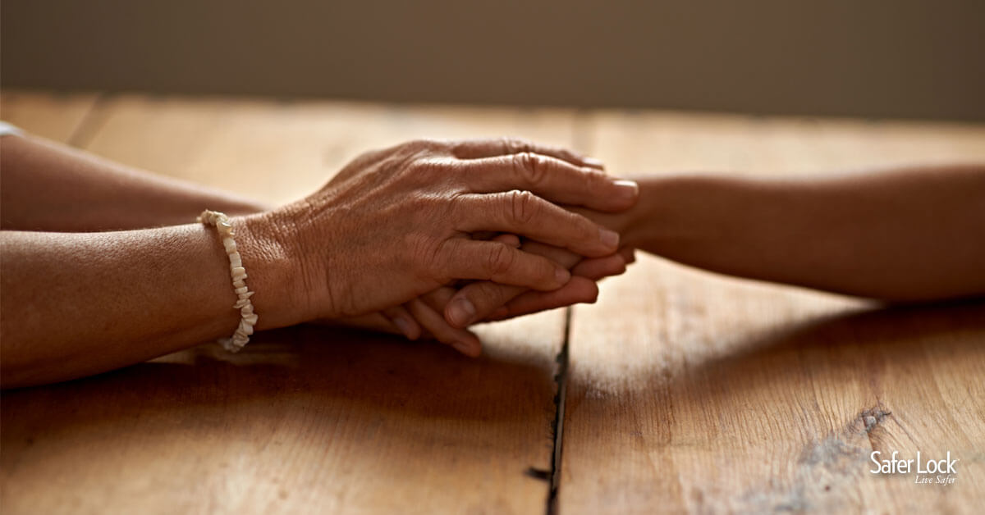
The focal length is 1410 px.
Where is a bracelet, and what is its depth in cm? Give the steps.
Position in the image: (236, 280)
Edge pixels: (218, 211), (245, 344)
Size in the image = √((245 − 218)² + (344 − 211)²) = 136 px
Real size ≈ 6.2 cm
Distance = focal length × real size / size in the image = 1410 × 6.2 / 136 = 64.3 cm
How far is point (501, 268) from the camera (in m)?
0.666
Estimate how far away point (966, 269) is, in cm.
72.8
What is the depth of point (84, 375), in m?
0.633
